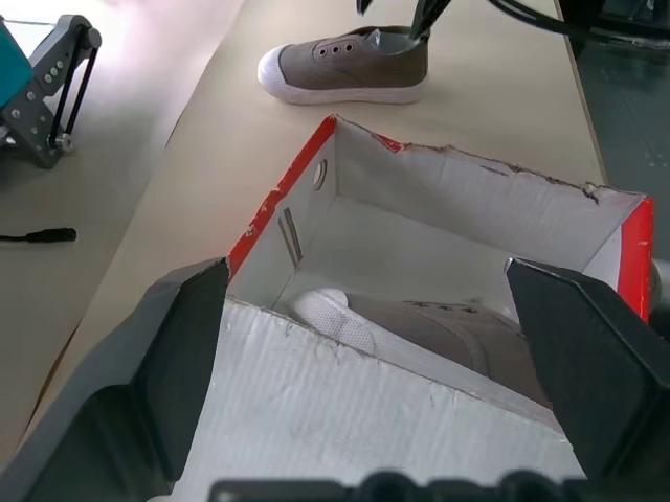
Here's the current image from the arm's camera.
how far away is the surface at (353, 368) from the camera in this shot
17.8 cm
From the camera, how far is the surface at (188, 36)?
47.6 cm
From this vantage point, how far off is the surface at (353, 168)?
29.9 cm
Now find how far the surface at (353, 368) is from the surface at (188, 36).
46.2 cm
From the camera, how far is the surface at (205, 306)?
8.9 cm
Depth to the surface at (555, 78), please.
41.7 cm
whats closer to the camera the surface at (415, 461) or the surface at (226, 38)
The surface at (415, 461)
